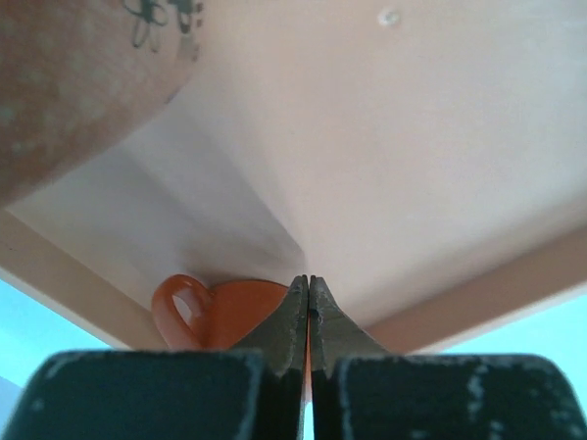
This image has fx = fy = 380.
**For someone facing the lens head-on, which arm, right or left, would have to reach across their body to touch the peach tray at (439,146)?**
right

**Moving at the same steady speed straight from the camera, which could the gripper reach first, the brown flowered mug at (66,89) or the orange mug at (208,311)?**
the brown flowered mug

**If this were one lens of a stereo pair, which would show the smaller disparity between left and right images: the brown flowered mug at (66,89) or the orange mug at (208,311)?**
the orange mug

